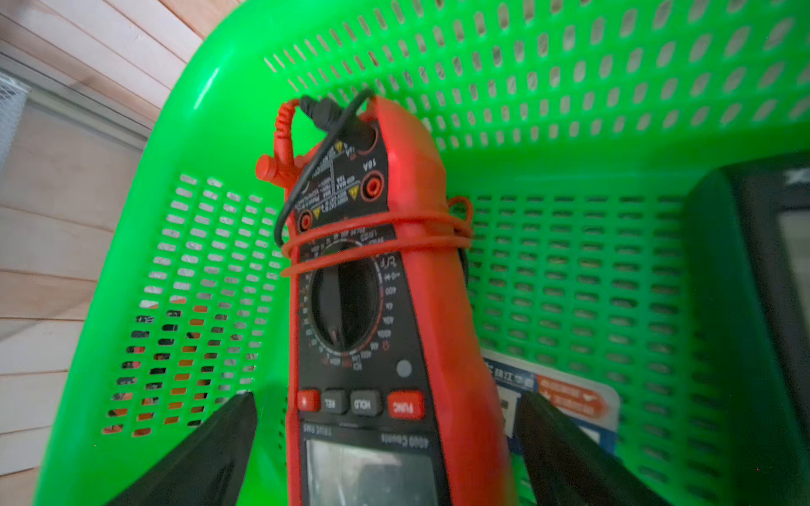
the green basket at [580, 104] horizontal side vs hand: Right.
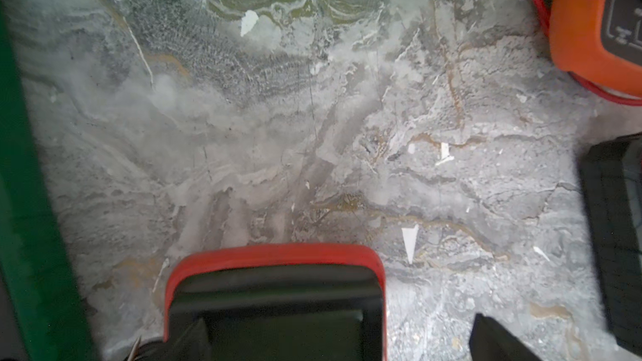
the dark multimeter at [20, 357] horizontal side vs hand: Left.
